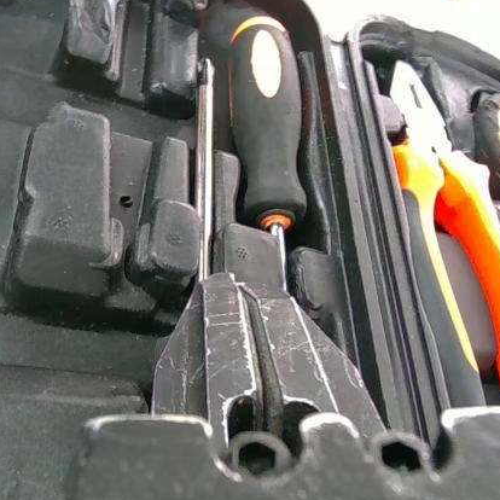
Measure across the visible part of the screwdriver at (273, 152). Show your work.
Real size ~ 1.8 cm
Edges: (240, 154), (296, 151)
Size in pixels = sqrt((296 - 240)**2 + (154 - 151)**2) = 56 px
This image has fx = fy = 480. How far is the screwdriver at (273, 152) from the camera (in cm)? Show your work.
Distance from the camera = focal length * real size / size in pixels = 480 * 1.8 / 56 = 15.4 cm
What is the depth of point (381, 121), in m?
0.164
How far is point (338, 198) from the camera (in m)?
0.146
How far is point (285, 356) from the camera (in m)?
0.070
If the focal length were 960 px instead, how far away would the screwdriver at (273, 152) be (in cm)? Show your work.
Distance from the camera = focal length * real size / size in pixels = 960 * 1.8 / 56 = 30.9 cm
